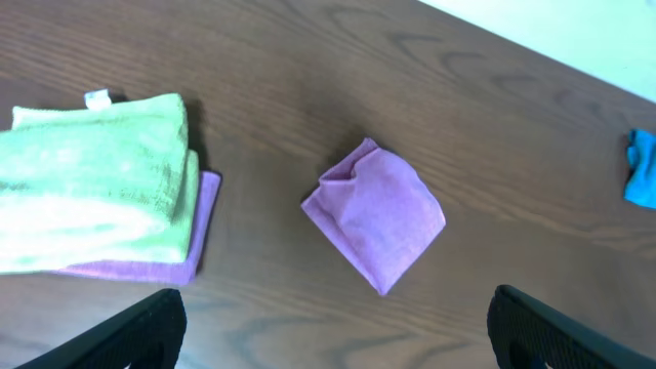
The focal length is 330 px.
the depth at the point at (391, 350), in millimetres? 390 mm
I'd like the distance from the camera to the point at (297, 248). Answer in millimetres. 391 mm
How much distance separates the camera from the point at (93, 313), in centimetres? 31.6 cm
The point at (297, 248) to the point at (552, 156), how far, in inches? 18.3 in
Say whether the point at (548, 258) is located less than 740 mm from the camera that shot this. Yes
